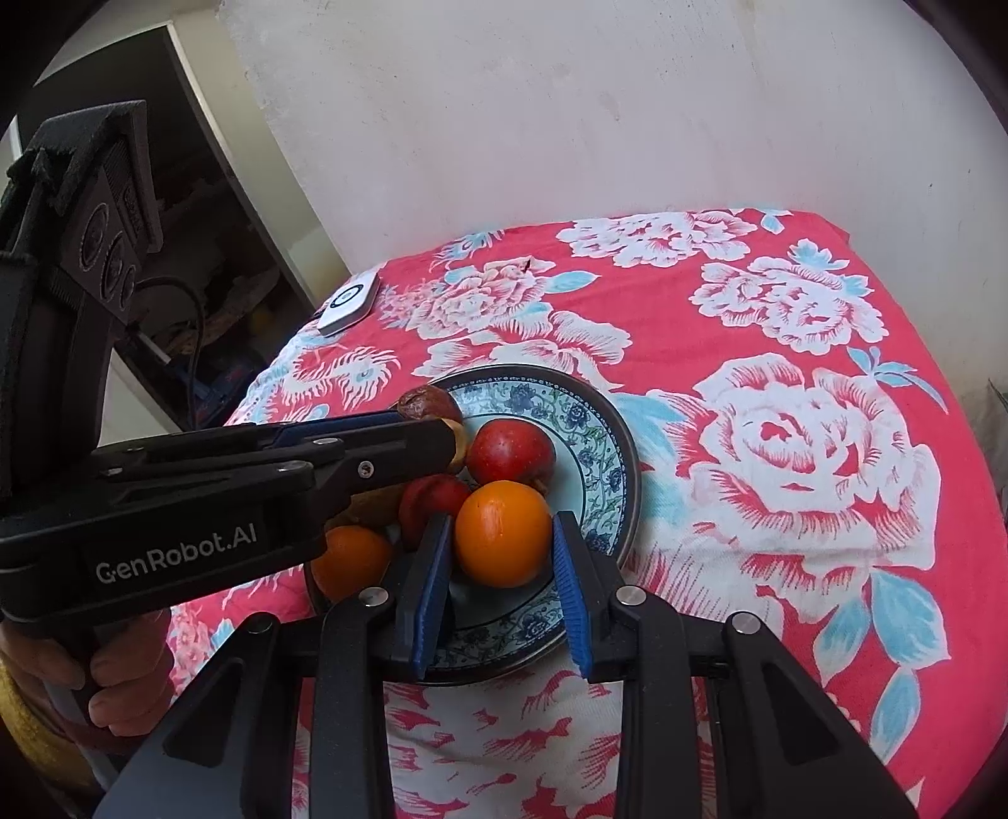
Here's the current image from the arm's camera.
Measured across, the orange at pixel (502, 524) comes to 2.9 cm.
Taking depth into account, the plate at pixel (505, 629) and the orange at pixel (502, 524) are 4.0 cm apart.
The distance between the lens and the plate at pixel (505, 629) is 11.5 cm.
